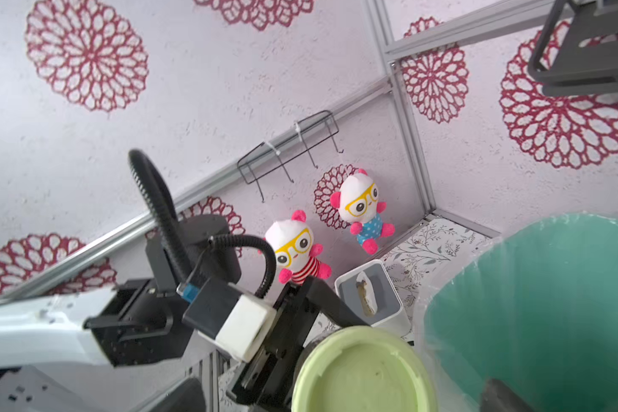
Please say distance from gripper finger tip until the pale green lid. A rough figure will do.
I'd put it at 6 centimetres.
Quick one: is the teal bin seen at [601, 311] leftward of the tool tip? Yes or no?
No
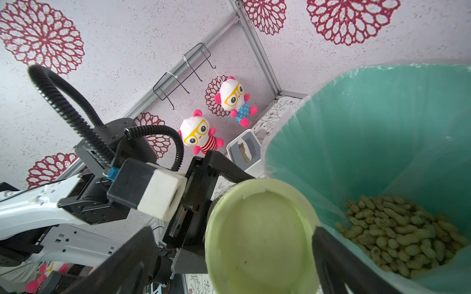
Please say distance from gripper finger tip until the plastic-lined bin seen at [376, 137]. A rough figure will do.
I'd put it at 30 centimetres.
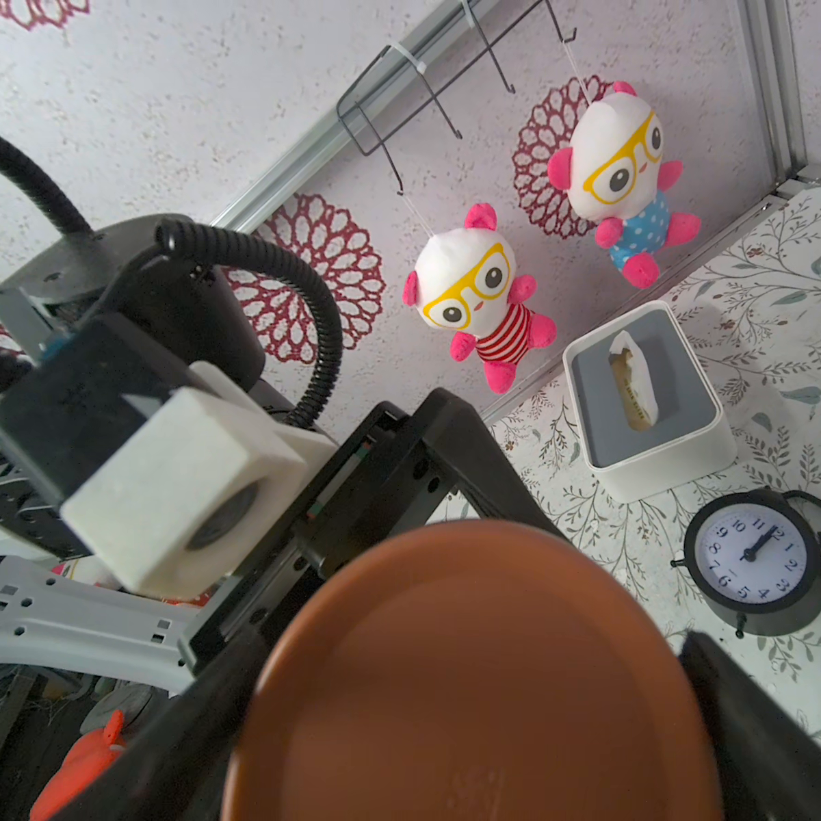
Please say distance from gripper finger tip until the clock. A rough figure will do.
I'd put it at 32 centimetres.
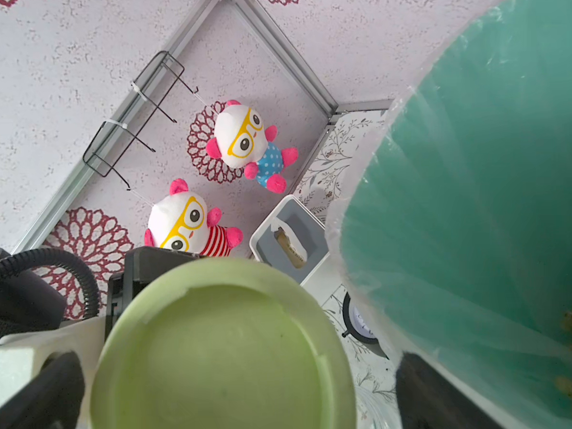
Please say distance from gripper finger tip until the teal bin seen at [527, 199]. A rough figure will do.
I'd put it at 26 centimetres.
